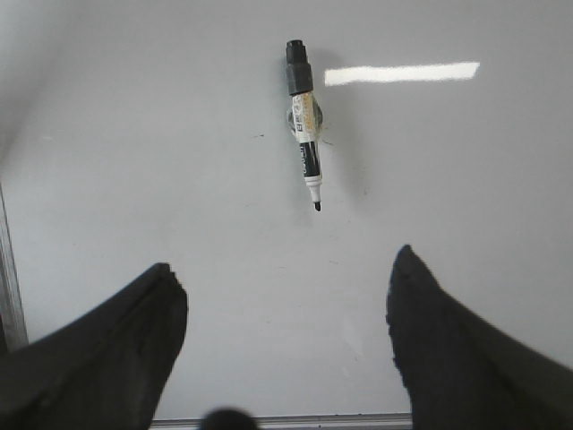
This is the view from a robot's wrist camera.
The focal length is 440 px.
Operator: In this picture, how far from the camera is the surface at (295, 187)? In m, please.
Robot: 0.387 metres
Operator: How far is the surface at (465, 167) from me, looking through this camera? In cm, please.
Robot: 38.1 centimetres
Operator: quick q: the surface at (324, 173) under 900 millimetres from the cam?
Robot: yes
